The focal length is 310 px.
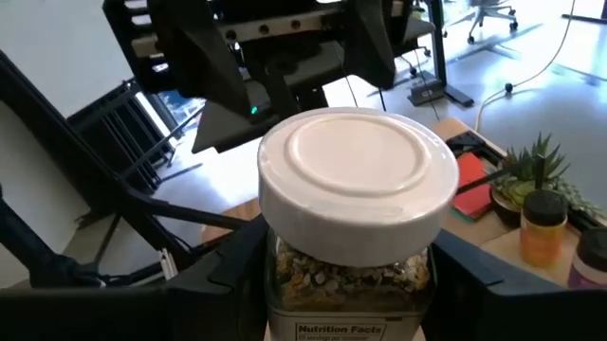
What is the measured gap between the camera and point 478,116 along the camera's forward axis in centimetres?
211.9

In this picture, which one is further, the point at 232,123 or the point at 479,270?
the point at 232,123

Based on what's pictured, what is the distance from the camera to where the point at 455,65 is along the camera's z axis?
2.788m

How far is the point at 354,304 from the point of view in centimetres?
7.2

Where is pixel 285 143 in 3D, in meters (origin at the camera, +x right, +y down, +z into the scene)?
(-0.006, -0.007, 0.074)

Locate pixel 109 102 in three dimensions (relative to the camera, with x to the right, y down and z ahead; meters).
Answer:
(-1.665, -0.581, 2.551)

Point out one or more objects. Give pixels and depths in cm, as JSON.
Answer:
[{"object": "cap", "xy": [358, 170], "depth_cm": 6.6}, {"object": "small plant", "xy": [531, 170], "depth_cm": 49.9}]

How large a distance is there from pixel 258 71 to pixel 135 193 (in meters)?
0.496

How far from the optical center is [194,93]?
17.8cm

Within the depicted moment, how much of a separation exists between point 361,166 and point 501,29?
12.461 feet

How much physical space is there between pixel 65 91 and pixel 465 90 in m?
3.034

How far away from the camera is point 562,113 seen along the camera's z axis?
185.1 centimetres

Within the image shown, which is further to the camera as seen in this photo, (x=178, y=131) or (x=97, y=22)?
(x=178, y=131)

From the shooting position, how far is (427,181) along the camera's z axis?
6.4cm

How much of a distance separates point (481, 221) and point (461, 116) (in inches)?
72.55

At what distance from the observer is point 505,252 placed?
0.462 m

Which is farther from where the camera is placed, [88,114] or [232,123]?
[88,114]

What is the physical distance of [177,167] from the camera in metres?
2.978
